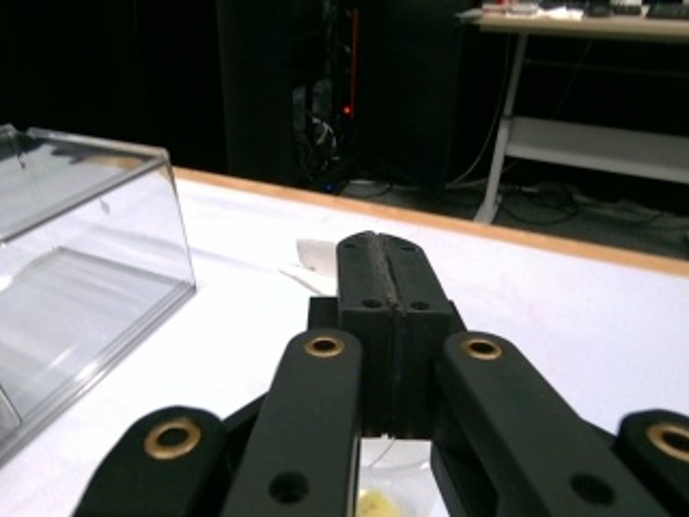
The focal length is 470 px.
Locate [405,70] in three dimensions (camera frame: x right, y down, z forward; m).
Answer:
(0.229, -0.702, 1.741)

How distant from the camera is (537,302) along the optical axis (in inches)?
13.68

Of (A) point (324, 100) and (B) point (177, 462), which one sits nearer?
(B) point (177, 462)

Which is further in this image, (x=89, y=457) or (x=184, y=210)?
(x=184, y=210)

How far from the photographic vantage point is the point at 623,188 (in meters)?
1.841

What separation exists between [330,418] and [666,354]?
1.070 feet

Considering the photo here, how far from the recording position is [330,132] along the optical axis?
75.13 inches

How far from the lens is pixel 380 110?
75.83 inches

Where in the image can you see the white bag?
(319, 259)

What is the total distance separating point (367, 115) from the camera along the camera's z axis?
6.555 ft

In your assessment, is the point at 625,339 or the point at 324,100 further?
the point at 324,100

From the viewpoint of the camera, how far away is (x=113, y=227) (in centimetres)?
27.1

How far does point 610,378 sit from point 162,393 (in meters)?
0.270

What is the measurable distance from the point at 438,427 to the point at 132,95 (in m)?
1.578

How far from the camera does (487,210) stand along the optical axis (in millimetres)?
1755

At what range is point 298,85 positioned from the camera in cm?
177.6

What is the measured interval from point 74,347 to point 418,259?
24.0 cm

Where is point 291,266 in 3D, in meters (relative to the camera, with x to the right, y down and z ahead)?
(-0.044, 0.006, 0.389)
